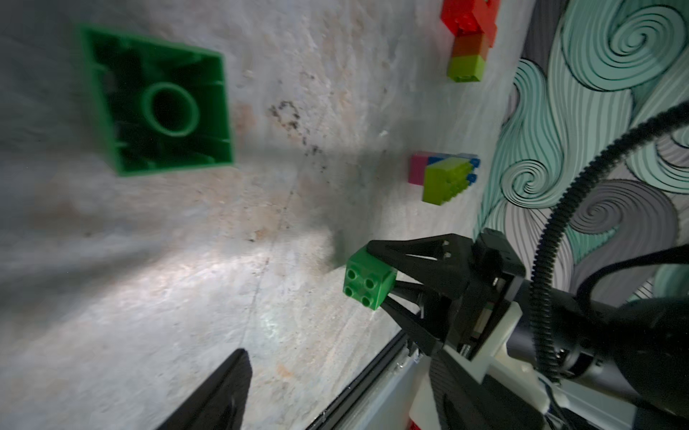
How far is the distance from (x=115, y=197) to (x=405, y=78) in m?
0.229

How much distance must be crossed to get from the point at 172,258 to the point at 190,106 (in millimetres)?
74

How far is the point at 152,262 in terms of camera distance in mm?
110

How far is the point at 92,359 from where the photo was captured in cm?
10.3

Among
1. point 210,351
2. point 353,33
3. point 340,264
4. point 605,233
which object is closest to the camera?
point 210,351

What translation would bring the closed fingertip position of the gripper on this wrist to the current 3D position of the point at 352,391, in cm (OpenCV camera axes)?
(1.6, 16.3, 22.4)

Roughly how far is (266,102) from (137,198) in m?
0.074

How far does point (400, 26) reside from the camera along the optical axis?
20.0 cm

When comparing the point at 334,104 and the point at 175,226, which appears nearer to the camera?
the point at 175,226

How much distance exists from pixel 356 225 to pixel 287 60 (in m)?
0.135

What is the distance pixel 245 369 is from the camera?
8.9 centimetres

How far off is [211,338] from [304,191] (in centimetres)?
10.2

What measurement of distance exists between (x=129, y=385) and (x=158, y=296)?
0.043 metres

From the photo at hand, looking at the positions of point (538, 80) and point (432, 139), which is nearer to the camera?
point (432, 139)

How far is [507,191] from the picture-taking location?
66.3 cm

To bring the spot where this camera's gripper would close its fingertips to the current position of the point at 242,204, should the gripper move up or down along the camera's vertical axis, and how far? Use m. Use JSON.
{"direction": "up", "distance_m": 0.058}

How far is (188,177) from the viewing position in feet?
0.371

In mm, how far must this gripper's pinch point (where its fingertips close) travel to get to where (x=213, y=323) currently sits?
88

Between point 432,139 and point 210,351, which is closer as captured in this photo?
point 210,351

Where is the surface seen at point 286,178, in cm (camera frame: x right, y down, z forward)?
(-3.4, -2.4, 15.4)

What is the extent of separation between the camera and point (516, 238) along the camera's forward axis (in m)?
0.667

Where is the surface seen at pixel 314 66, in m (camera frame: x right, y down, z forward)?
(-0.016, -0.088, 0.148)

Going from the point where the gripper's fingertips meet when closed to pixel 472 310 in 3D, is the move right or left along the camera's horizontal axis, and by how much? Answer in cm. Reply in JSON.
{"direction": "right", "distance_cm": 9.1}

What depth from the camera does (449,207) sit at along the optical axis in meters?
0.433

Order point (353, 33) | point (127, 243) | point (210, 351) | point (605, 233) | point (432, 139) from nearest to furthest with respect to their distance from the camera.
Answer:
point (127, 243), point (210, 351), point (353, 33), point (432, 139), point (605, 233)

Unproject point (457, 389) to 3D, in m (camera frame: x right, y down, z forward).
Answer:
(0.035, 0.048, 0.072)

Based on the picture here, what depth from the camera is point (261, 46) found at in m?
0.122
